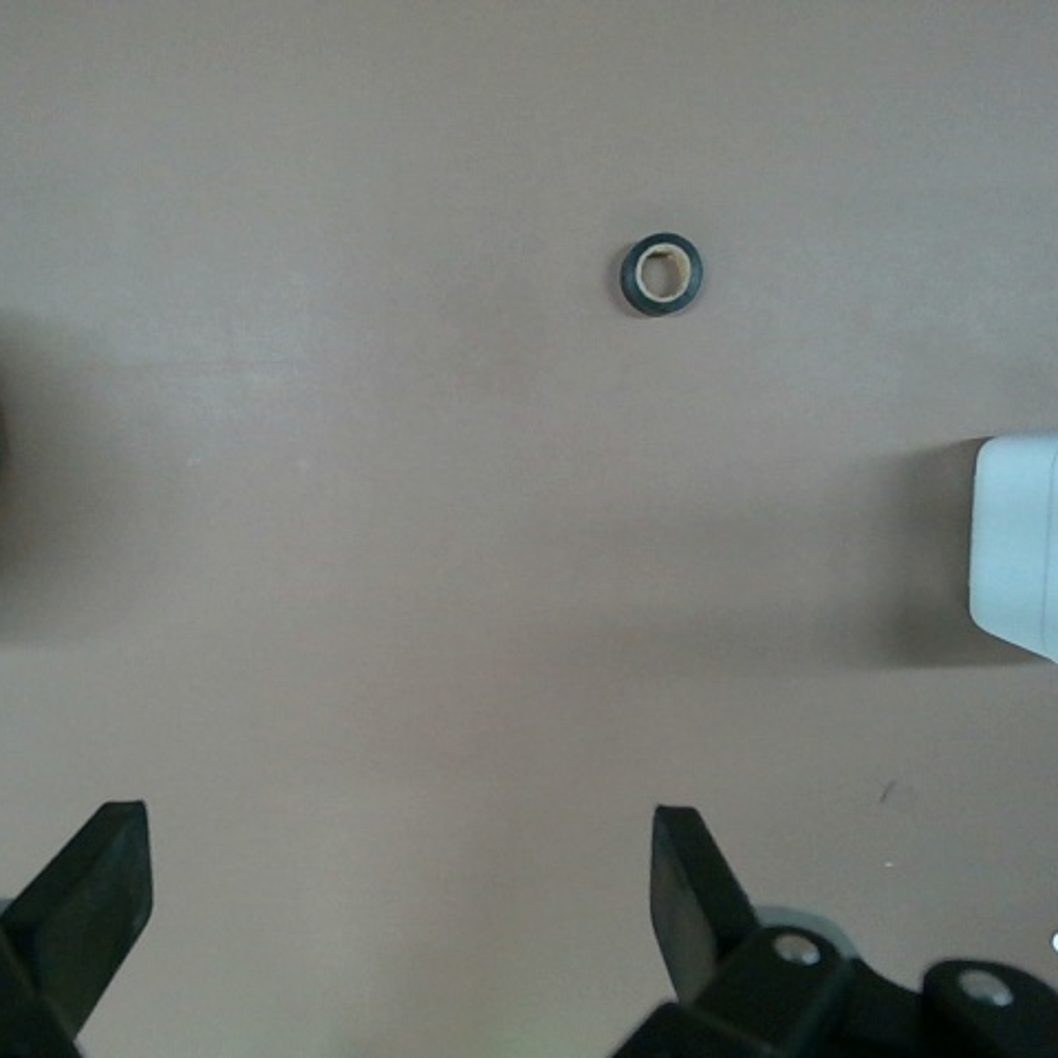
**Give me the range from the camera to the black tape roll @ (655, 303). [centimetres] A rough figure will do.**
58 cm.

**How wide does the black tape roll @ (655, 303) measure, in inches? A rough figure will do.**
2 in.

